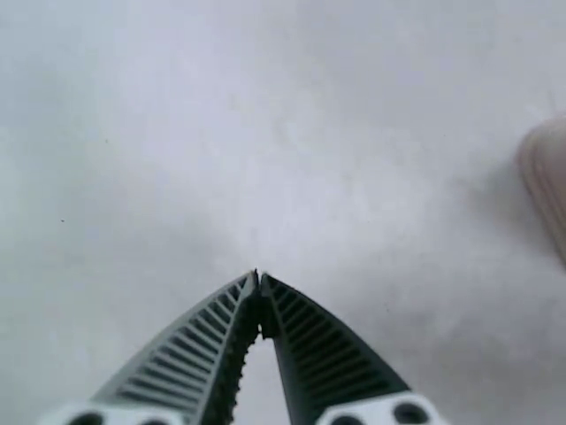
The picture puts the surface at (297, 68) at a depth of 0.150 m.
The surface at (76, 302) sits 0.156 m from the camera.
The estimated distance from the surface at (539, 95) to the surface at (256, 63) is 0.104 m.
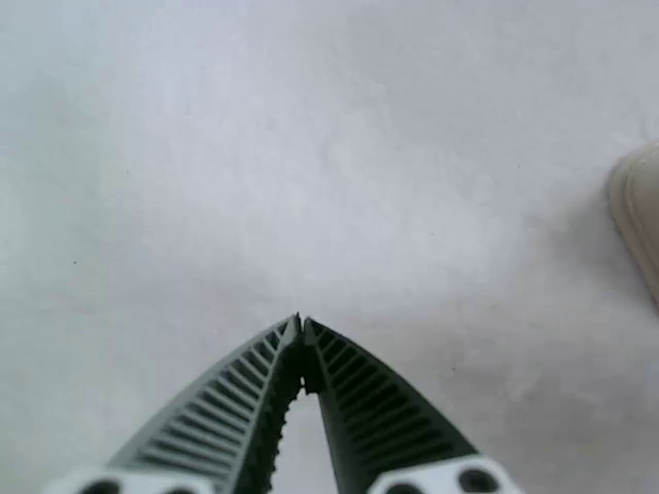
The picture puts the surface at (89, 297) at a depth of 0.156 m.
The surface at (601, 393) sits 0.145 m from the camera.
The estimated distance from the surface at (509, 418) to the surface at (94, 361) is 0.135 m.
